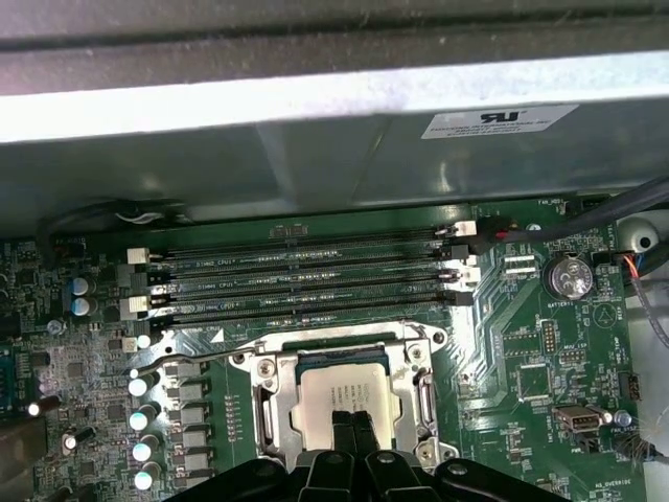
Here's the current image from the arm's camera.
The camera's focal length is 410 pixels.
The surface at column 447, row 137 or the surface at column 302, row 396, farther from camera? The surface at column 302, row 396
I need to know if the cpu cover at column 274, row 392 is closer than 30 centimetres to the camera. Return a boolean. True
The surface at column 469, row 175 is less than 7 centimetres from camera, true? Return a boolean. False
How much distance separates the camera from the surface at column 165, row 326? 18.7 centimetres
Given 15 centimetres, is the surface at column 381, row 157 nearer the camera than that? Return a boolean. True
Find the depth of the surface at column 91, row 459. 18.6 centimetres
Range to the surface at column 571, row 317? 20.1 centimetres
